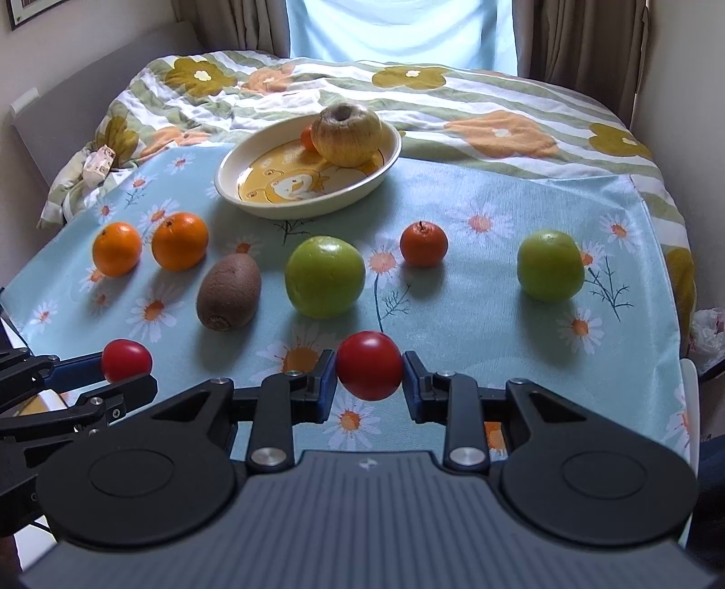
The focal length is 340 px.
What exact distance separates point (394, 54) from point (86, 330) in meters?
1.62

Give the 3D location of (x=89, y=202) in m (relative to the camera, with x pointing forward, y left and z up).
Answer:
(0.783, 0.877, 0.243)

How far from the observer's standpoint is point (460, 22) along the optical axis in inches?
44.95

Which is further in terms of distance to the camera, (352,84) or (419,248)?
(352,84)

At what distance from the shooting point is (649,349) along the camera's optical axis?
0.18 metres

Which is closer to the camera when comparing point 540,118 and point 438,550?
point 438,550

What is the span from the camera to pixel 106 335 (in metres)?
0.24

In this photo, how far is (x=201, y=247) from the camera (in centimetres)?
27.6

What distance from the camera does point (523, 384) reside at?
0.280 ft

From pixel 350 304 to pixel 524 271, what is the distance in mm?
124

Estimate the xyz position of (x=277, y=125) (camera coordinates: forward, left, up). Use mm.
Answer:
(386, 113, 194)

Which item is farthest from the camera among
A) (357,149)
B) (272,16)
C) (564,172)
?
(272,16)

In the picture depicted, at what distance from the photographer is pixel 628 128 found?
958 millimetres

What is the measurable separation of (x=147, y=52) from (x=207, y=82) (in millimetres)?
445

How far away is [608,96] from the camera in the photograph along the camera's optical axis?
96.7 cm

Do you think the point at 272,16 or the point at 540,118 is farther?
the point at 272,16

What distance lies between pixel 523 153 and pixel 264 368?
2.329ft

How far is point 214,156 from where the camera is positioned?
1.396ft

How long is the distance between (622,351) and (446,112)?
81.3 centimetres

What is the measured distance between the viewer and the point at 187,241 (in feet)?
0.87

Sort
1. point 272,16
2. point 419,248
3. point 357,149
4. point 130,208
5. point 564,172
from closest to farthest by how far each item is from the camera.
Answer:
point 419,248 → point 357,149 → point 130,208 → point 564,172 → point 272,16

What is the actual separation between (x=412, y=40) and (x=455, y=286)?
151.9cm

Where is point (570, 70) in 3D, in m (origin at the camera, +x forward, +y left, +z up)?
(1.000, -0.838, 0.859)
